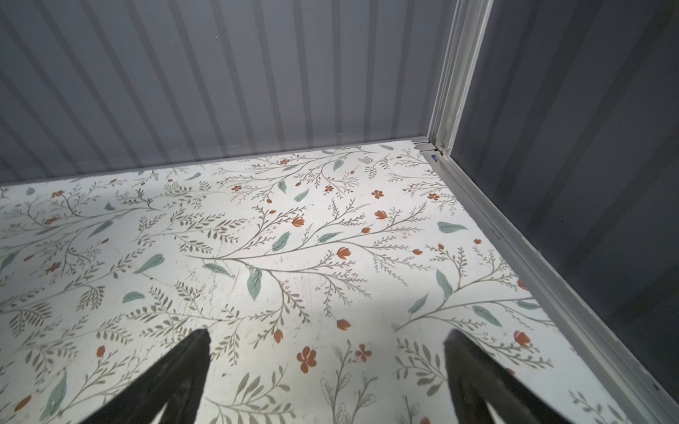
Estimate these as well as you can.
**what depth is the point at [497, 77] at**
Approx. 33.3 centimetres.

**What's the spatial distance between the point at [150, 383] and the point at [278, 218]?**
Approx. 24.5 centimetres.

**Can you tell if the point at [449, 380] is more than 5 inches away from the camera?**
No.

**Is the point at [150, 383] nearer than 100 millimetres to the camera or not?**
Yes.

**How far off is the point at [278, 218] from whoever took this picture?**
Approx. 30.7 centimetres.

